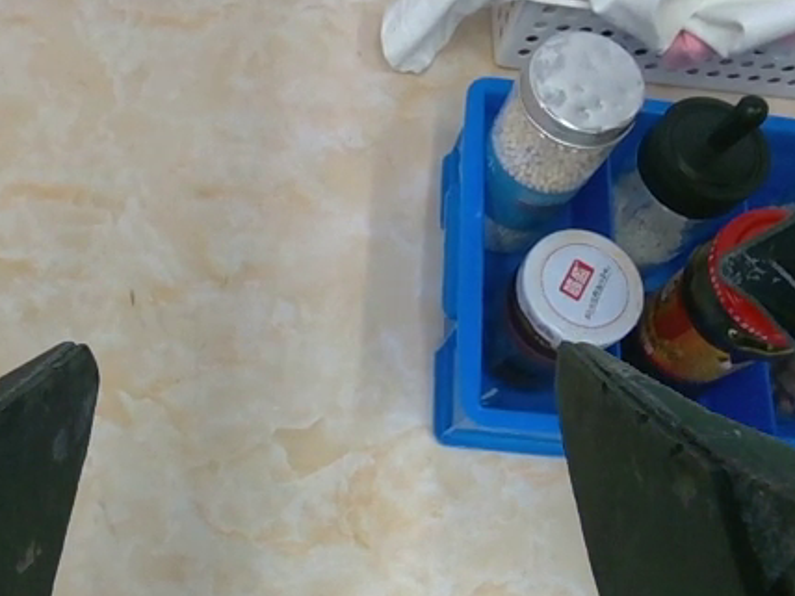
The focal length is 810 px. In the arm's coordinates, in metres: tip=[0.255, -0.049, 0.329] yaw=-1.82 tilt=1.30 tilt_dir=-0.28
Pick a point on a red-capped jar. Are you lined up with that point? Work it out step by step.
Red-capped jar: at (706, 331)
Going straight down, the gripper lands at: (259, 532)
Offset right in the picture ≈ 0.207 m
Offset up in the picture ≈ 0.083 m
Picture right, in the arm's axes = (cos(yaw), sin(yaw)) = (cos(-1.82), sin(-1.82)) = (-0.247, -0.969)
Picture up, in the arm's axes = (-sin(yaw), cos(yaw)) = (0.969, -0.247)
Move = offset right * picture right + offset up * picture up = 0.207 * (-0.247, -0.969) + 0.083 * (0.969, -0.247) = (0.029, -0.221) m
Goal = tip + move = (0.255, -0.049) + (0.029, -0.221) = (0.284, -0.270) m
Length of the move = sqrt(0.029^2 + (-0.221)^2) = 0.223 m
Lined up (within 0.02 m)? 0.223 >= 0.02, so no
